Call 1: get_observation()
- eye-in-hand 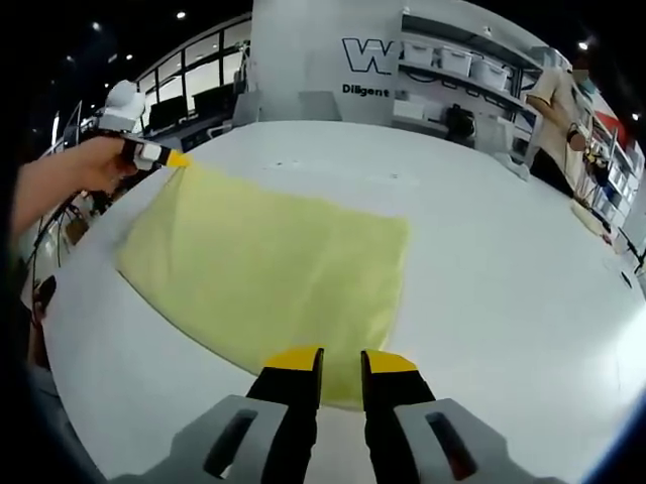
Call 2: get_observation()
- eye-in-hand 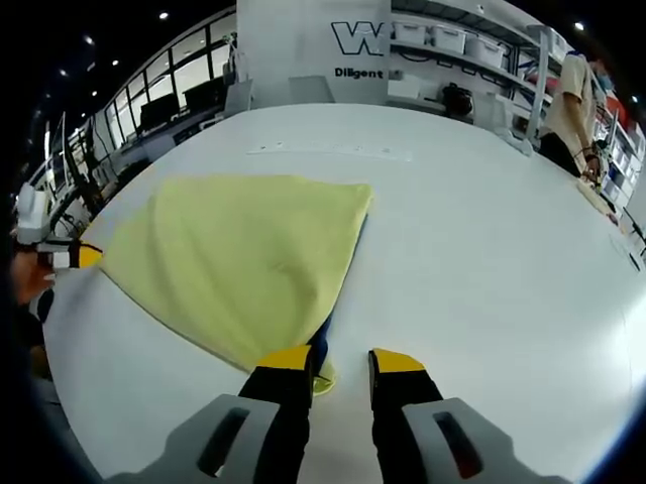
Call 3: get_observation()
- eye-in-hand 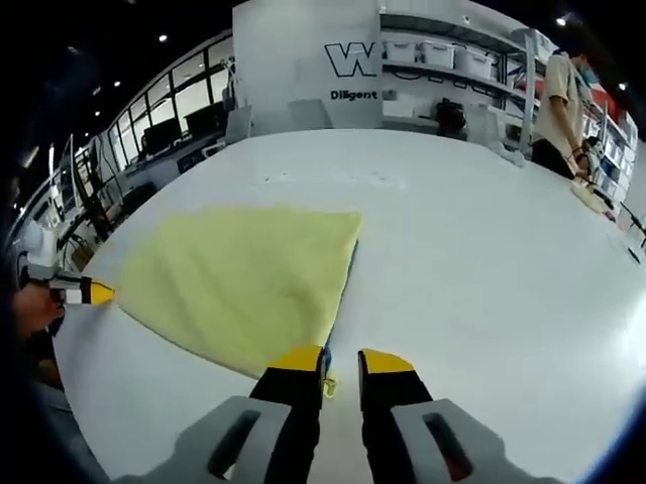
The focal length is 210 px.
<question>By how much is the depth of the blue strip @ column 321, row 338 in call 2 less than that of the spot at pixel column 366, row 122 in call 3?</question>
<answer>202.2 centimetres</answer>
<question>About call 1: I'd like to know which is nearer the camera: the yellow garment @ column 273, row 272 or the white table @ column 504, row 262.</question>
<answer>the yellow garment</answer>
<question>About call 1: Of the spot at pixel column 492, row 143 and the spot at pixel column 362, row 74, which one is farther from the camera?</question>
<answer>the spot at pixel column 362, row 74</answer>
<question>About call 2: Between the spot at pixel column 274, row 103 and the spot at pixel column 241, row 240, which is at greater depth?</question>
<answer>the spot at pixel column 274, row 103</answer>
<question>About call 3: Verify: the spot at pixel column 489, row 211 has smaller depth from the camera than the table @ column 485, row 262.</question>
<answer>nope</answer>
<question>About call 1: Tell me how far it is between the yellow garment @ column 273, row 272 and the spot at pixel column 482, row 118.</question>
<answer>about 177.1 centimetres</answer>
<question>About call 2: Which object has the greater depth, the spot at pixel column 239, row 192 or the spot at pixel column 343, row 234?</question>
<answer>the spot at pixel column 239, row 192</answer>
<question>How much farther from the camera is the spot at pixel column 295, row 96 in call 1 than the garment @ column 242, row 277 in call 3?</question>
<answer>176.7 centimetres</answer>
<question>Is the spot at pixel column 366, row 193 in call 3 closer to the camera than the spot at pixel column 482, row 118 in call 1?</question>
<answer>yep</answer>
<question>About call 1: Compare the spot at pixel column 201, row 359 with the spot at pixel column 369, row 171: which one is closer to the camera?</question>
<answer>the spot at pixel column 201, row 359</answer>
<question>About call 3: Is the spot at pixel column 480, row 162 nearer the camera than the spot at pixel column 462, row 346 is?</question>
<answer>nope</answer>
